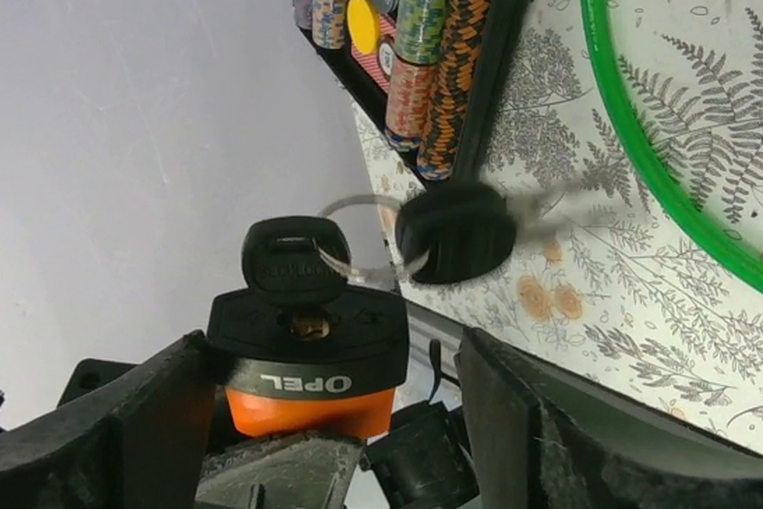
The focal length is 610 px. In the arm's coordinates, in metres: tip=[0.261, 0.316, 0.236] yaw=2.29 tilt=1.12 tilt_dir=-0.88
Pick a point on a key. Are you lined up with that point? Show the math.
Key: pixel (295, 262)
Going straight down, the gripper lands at: (337, 339)
Offset right in the image ≈ 0.001 m
Offset up in the image ≈ 0.033 m
Image right, in the arm's axes = (cos(yaw), sin(yaw)) = (cos(2.29), sin(2.29)) = (-0.659, 0.752)
Image up, in the arm's axes = (-sin(yaw), cos(yaw)) = (-0.752, -0.659)
Move = offset right · image right + offset up · image up = 0.001 · (-0.659, 0.752) + 0.033 · (-0.752, -0.659) = (-0.025, -0.021) m
Target = tip + move = (0.261, 0.316) + (-0.025, -0.021) = (0.236, 0.295) m
Distance to move = √((-0.025)² + (-0.021)²) = 0.033 m
Lined up (within 0.02 m)? 0.033 ≥ 0.02, so no
